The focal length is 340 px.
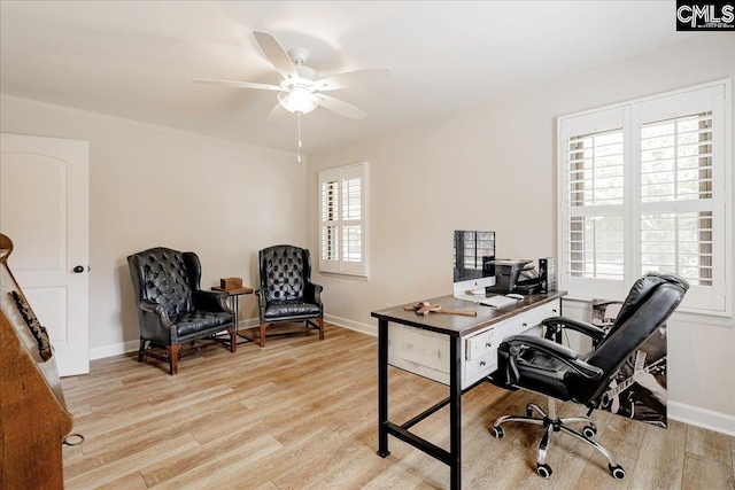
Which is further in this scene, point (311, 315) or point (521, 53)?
point (311, 315)

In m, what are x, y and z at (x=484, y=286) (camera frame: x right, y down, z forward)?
(0.90, 0.32, 2.62)

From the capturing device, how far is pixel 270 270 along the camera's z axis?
4543 millimetres

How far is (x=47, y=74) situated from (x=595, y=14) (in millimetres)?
4006

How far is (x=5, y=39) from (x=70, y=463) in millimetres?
2731

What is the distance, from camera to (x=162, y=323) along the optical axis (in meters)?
3.23

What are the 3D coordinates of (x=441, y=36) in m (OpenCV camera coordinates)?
(0.49, -1.39, 2.27)

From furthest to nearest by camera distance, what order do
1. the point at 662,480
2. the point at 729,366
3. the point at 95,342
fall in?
the point at 95,342
the point at 729,366
the point at 662,480

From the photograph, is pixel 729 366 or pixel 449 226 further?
pixel 449 226

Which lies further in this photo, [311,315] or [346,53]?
[311,315]

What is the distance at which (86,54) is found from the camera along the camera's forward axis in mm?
2461

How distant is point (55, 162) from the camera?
3.17m

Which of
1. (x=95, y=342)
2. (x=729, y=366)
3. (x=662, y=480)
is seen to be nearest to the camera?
(x=662, y=480)

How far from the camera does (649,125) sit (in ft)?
8.09

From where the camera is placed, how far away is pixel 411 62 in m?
2.61

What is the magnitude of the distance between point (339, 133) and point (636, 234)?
3.27 metres

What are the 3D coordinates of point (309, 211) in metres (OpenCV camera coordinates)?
(-0.92, -0.53, 5.41)

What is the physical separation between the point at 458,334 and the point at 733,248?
2.04 metres

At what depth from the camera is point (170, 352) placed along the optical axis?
10.4ft

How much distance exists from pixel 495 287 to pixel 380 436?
1410 mm

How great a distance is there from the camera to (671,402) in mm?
2414

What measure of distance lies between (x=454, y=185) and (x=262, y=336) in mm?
2741

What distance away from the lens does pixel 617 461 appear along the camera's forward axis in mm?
1947
